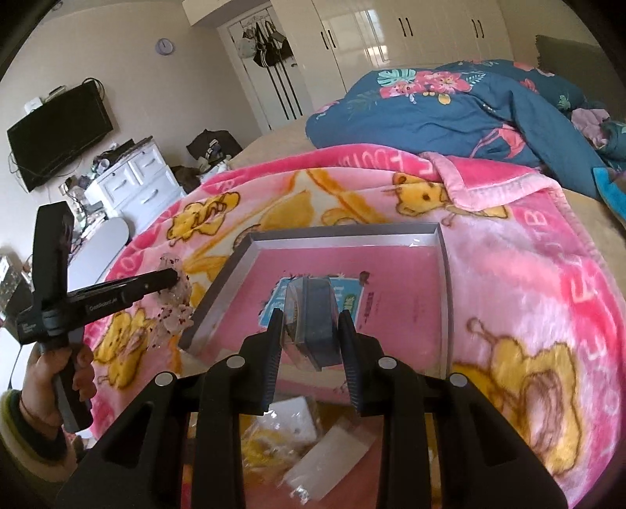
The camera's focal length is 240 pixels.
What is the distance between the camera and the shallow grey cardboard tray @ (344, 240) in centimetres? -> 34.7 centimeters.
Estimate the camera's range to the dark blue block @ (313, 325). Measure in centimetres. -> 11.2 centimeters.
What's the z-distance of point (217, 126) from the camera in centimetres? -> 229.0 centimeters.
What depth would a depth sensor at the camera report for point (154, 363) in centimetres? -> 29.0 centimeters.
